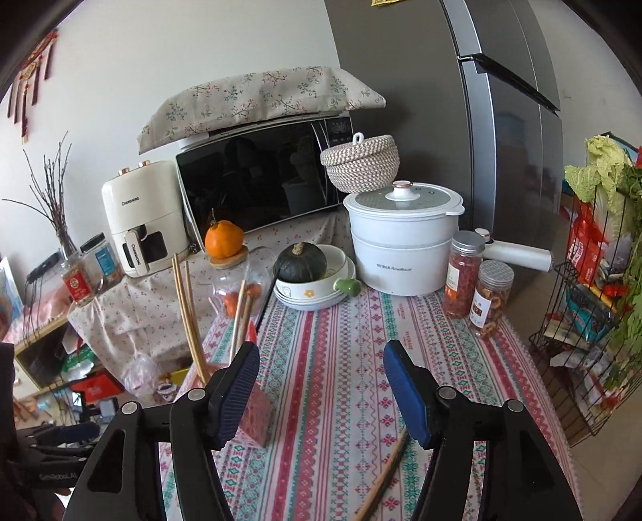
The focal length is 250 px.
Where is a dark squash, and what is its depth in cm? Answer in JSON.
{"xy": [301, 263], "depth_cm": 45.2}
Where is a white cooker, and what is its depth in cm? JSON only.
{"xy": [404, 225], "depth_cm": 36.9}
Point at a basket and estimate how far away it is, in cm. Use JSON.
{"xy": [362, 165], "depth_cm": 43.4}
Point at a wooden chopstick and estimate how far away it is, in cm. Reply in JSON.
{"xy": [382, 483], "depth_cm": 20.0}
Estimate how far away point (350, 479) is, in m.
0.214
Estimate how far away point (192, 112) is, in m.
0.376
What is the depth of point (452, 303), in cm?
38.5
